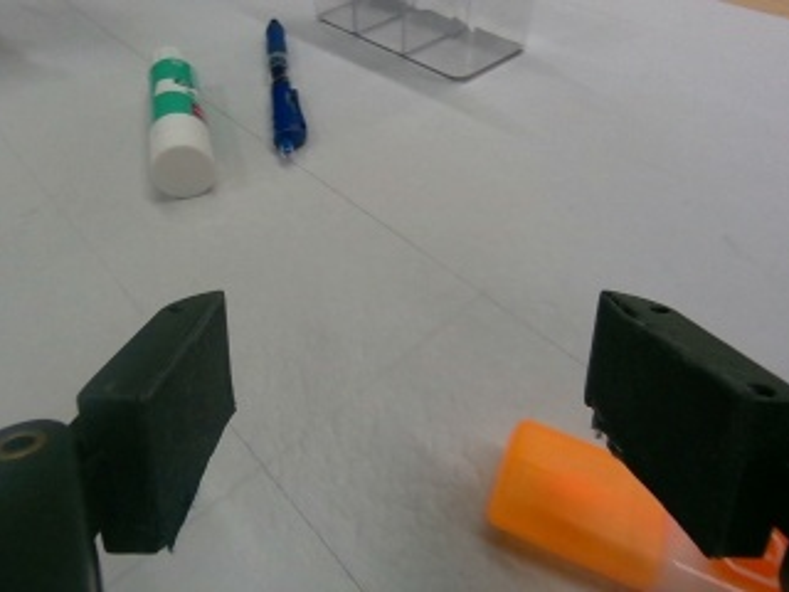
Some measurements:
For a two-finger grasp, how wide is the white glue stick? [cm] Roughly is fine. 2
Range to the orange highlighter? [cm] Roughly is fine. 12
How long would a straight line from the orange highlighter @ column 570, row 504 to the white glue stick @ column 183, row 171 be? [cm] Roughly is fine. 18
